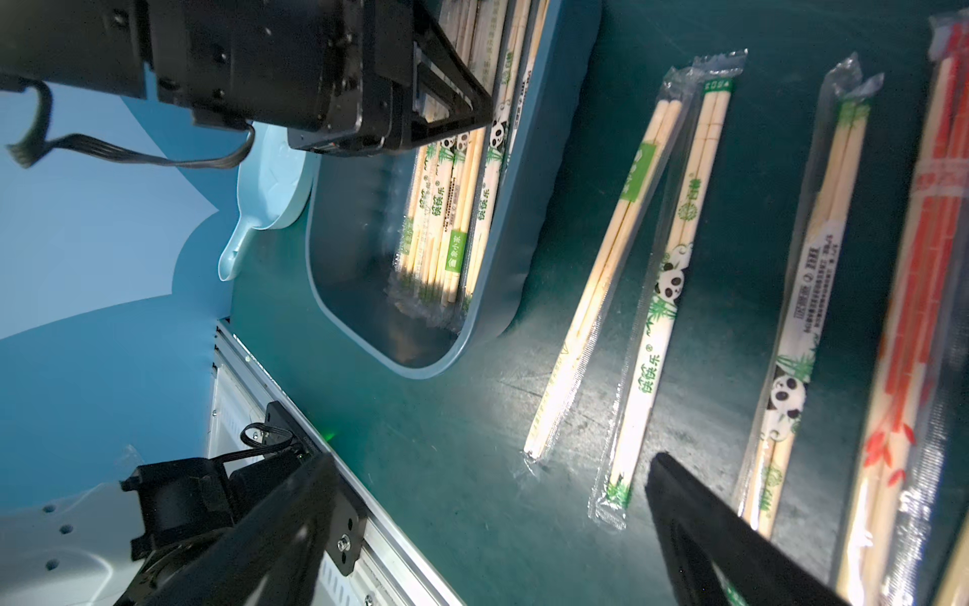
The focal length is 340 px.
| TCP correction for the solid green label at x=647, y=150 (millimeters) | right by 81, up by 71 |
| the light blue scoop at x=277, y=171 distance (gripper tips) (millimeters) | 445 |
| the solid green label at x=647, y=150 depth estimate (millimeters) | 172 |
